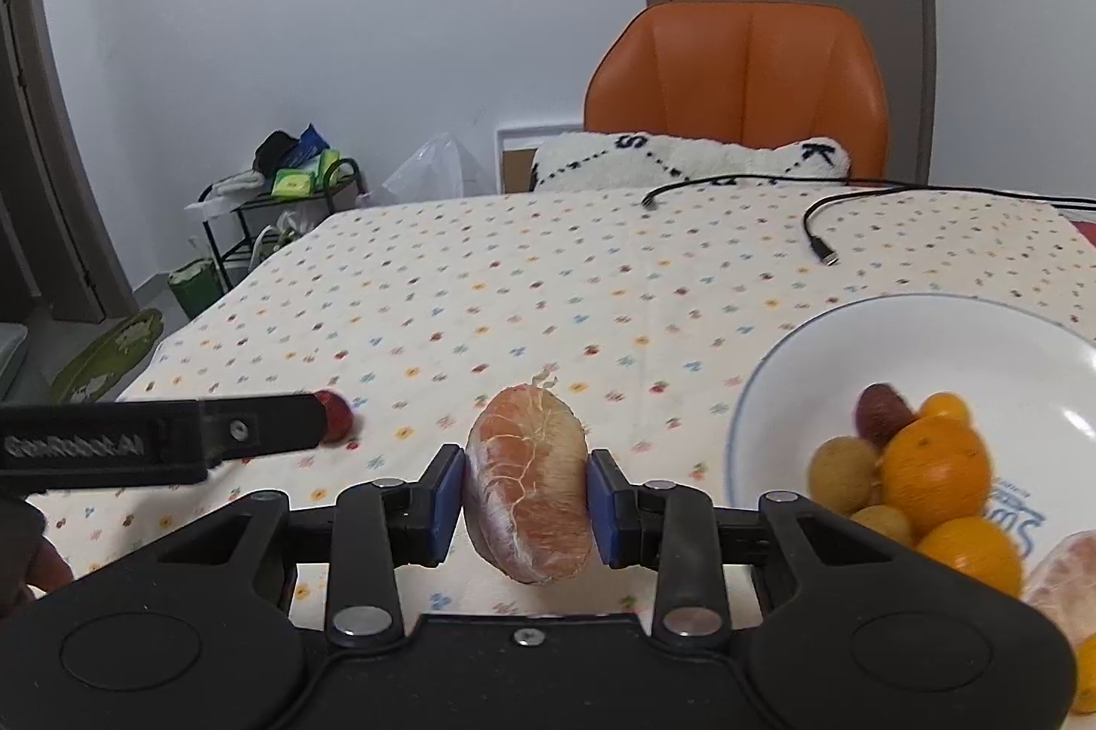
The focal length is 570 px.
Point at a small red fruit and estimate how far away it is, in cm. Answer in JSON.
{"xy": [343, 412], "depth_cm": 25.2}
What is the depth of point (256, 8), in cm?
161.1
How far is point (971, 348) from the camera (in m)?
0.197
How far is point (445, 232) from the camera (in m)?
0.454
